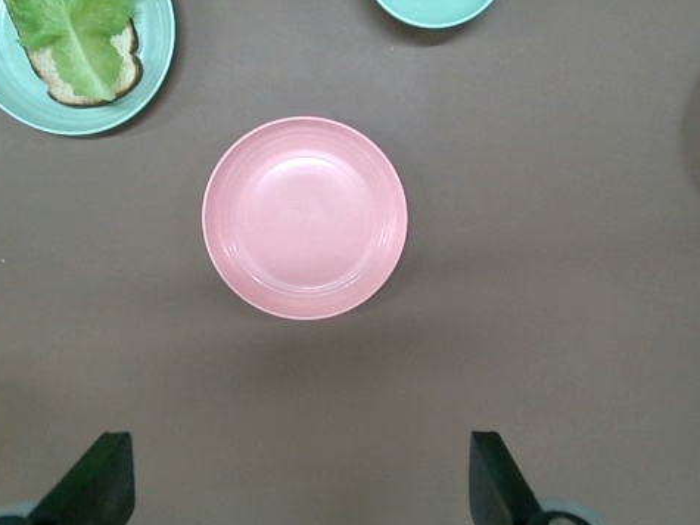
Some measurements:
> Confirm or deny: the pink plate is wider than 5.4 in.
Yes.
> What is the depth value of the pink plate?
22.5 in, roughly.
